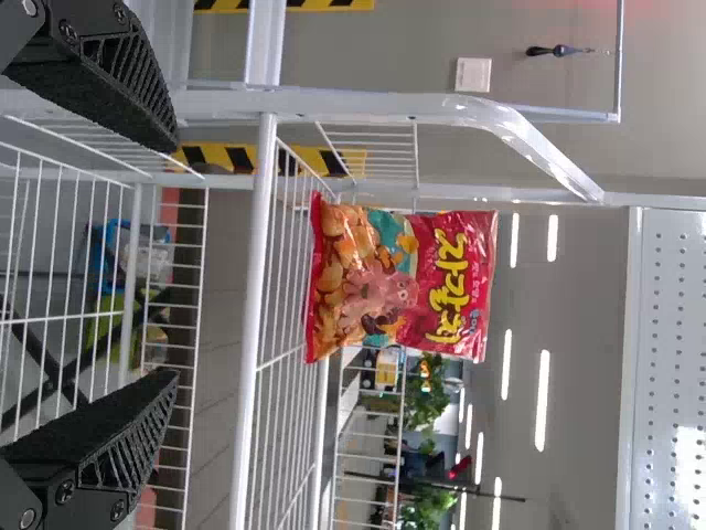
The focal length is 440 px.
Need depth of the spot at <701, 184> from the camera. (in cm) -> about 141.6 cm
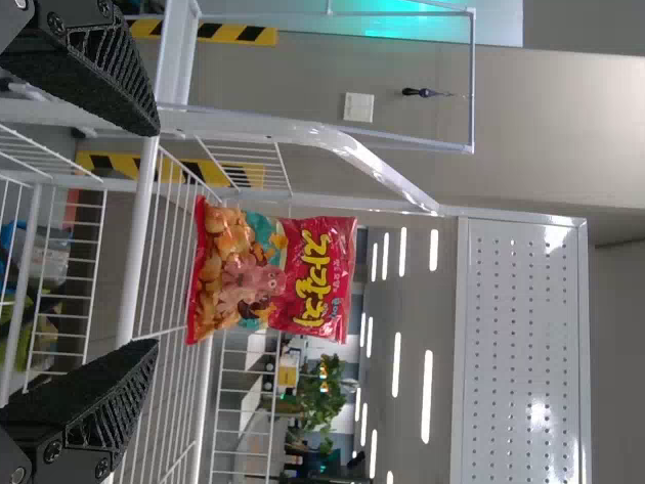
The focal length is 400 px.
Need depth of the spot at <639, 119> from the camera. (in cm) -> about 163.1 cm
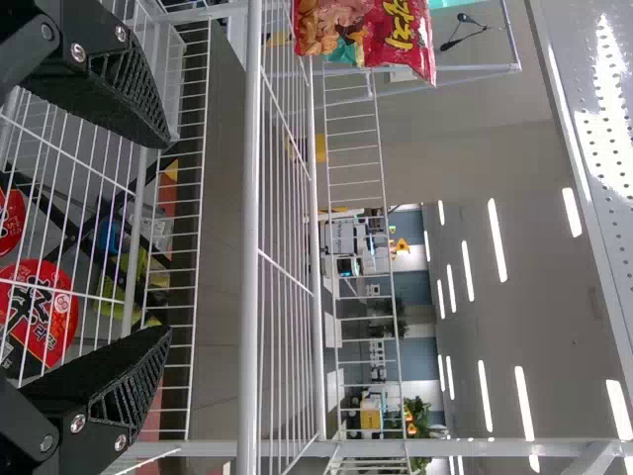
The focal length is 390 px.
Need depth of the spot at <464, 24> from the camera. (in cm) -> about 178.4 cm
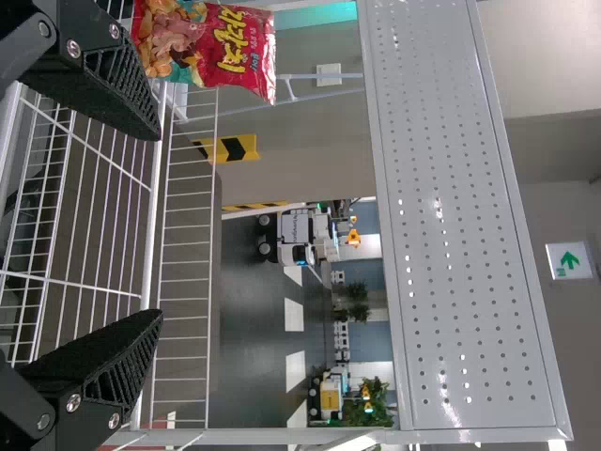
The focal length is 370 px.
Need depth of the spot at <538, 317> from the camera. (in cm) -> about 45.8 cm
